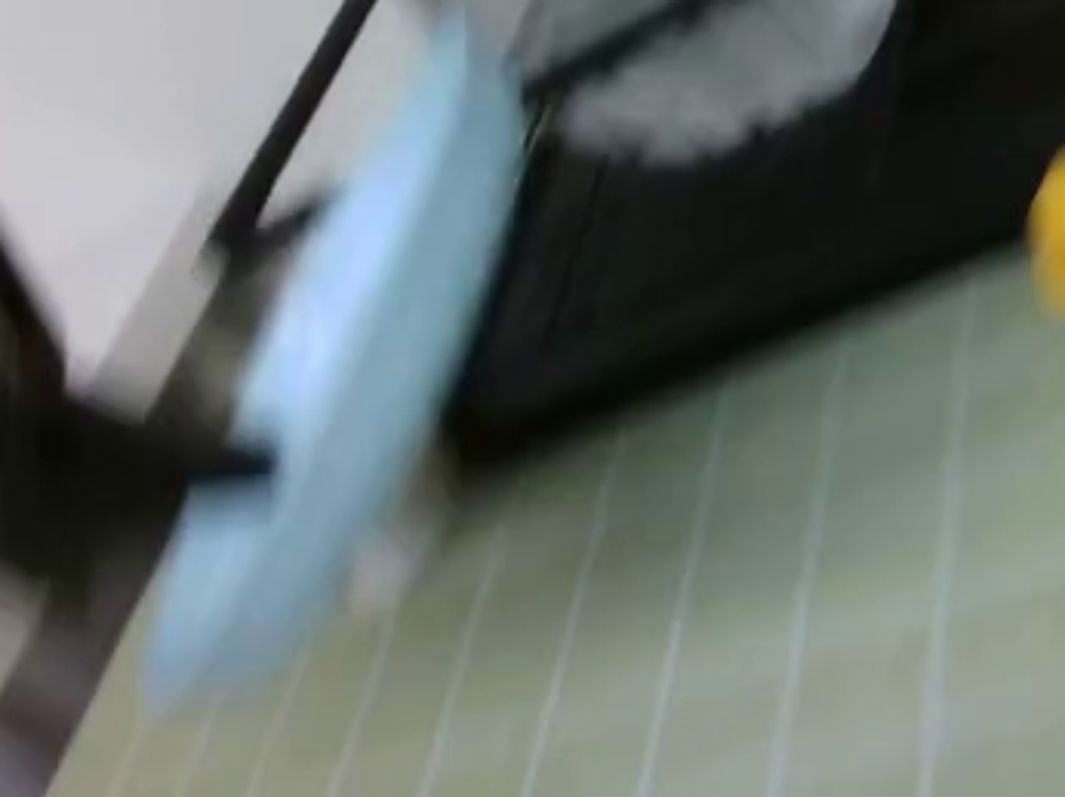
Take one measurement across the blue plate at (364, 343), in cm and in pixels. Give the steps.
Real span: about 19.0 cm
Edge pixels: (215, 684), (490, 58)
Span in pixels = sqrt((490 - 215)^2 + (684 - 58)^2) = 684 px
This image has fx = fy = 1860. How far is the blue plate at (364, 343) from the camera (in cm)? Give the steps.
Depth = focal length * real span / span in pixels = 1860 * 19.0 / 684 = 51.7 cm
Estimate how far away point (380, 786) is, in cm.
56.4
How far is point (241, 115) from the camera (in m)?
0.969
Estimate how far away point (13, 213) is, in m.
1.049
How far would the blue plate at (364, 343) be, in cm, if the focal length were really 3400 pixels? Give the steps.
Depth = focal length * real span / span in pixels = 3400 * 19.0 / 684 = 94.4 cm
